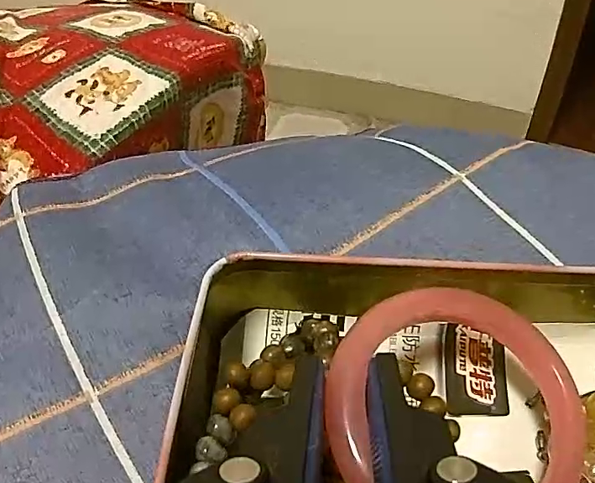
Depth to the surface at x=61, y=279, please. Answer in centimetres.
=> 18.7 centimetres
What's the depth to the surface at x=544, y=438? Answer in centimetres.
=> 14.9 centimetres
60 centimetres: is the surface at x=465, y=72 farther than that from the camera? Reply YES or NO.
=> YES
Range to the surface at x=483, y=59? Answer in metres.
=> 1.190 metres
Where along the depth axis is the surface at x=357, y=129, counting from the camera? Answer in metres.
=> 1.352 metres
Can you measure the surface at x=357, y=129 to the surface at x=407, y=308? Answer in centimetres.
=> 126.5 centimetres
